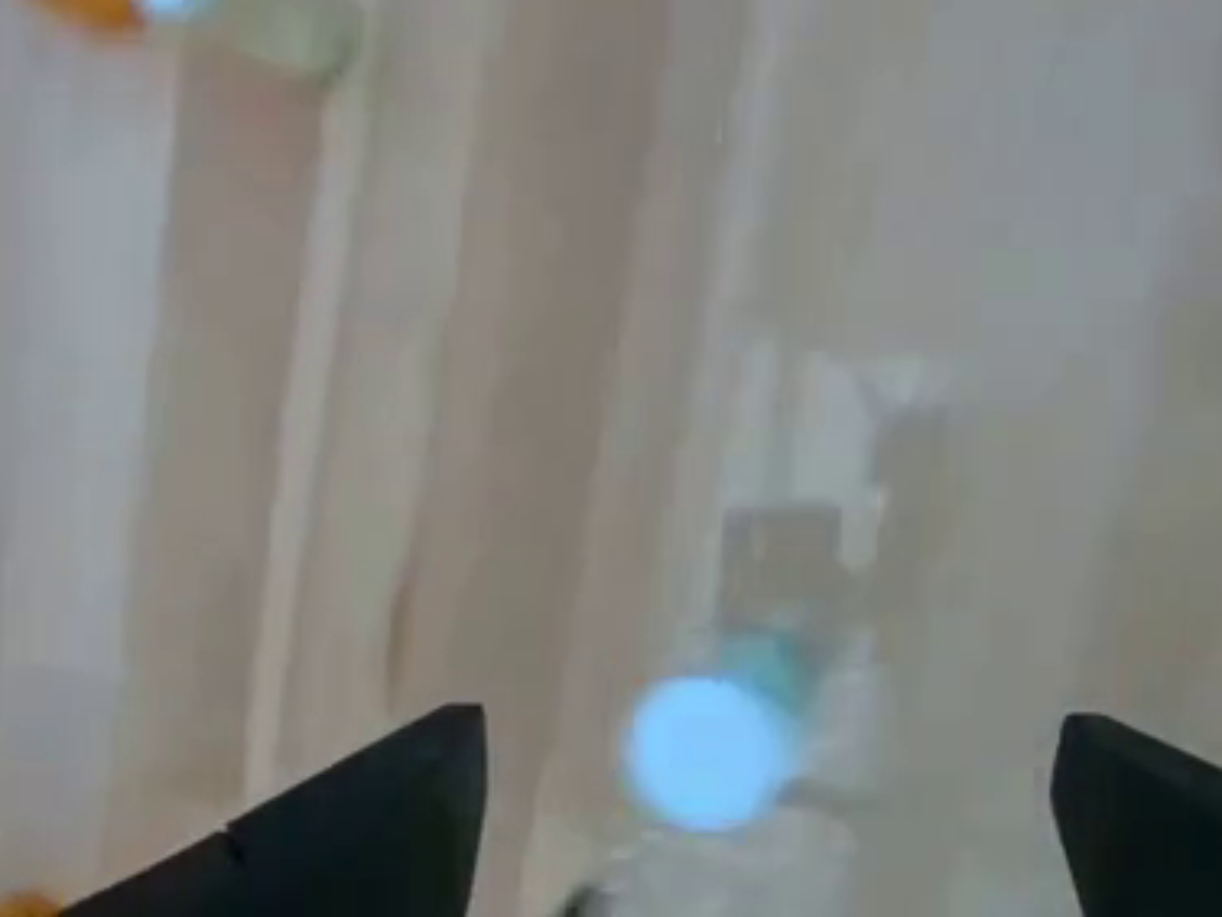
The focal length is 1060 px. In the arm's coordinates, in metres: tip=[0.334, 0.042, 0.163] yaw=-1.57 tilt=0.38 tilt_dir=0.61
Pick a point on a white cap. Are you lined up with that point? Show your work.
White cap: at (710, 733)
Going straight down, the gripper lands at: (852, 648)
Gap right in the image: about -0.019 m
Gap up in the image: about -0.009 m
Image right, in the arm's axes = (cos(yaw), sin(yaw)) = (cos(-1.57), sin(-1.57)) = (0.001, -1.000)
Image up, in the arm's axes = (-sin(yaw), cos(yaw)) = (1.000, 0.001)
Move = gap right * image right + gap up * image up = -0.019 * (0.001, -1.000) + (-0.009) * (1.000, 0.001) = (-0.009, 0.019) m
Goal = tip + move = (0.334, 0.042) + (-0.009, 0.019) = (0.325, 0.061) m
Length of the move = sqrt((-0.009)^2 + 0.019^2) = 0.021 m
Lined up (within 0.02 m)? 0.021 >= 0.02, so no
